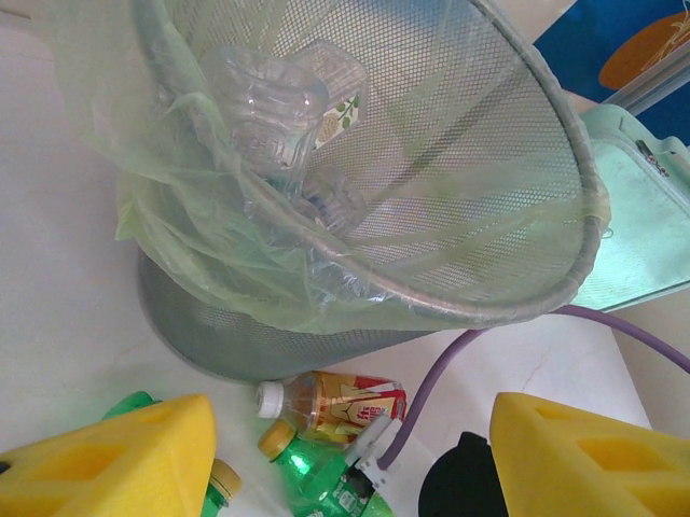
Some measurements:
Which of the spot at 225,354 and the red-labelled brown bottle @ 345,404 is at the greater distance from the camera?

the red-labelled brown bottle @ 345,404

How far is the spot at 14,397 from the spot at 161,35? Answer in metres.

~0.299 m

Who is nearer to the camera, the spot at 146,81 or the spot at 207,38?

the spot at 146,81

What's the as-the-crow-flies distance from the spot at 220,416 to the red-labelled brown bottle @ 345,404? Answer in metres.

~0.108 m

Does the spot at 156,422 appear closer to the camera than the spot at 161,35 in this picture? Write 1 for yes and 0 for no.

1

